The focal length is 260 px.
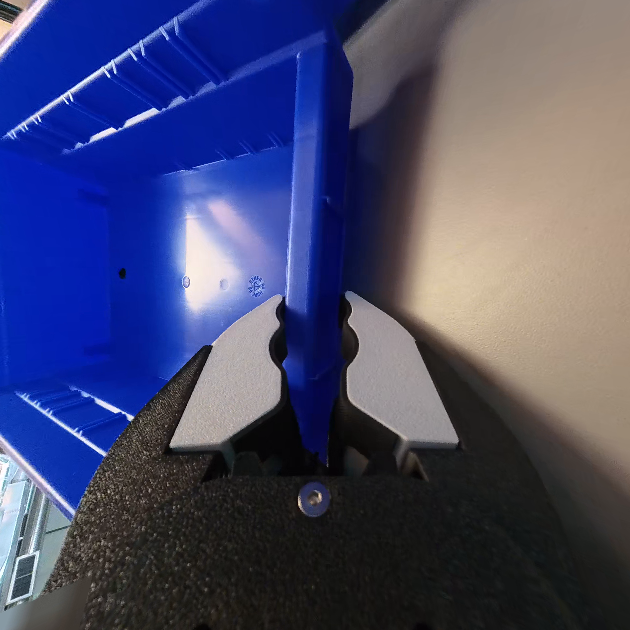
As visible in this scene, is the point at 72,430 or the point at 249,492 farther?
the point at 72,430

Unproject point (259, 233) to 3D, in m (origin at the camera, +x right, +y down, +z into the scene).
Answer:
(-0.036, -0.054, 0.173)

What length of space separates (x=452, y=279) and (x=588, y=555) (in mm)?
83

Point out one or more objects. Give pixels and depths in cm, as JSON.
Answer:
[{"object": "blue plastic bin", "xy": [136, 238], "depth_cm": 25.0}]

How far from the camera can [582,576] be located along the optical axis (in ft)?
0.222

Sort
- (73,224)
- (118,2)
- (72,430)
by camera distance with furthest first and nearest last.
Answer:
(73,224) → (72,430) → (118,2)

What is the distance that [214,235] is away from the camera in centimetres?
19.6

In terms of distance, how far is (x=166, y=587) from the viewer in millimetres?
40

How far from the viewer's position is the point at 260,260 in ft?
0.570

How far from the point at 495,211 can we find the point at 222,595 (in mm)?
115

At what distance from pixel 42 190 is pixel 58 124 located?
9.6 cm

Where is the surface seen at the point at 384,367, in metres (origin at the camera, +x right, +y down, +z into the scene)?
(0.022, 0.017, 0.084)

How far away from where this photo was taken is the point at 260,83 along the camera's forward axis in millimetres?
119

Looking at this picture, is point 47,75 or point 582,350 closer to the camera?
point 582,350

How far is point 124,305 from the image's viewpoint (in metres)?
0.269

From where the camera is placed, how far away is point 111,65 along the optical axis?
122 mm

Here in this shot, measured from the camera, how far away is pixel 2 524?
4.470 metres

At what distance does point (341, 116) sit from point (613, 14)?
0.078 metres
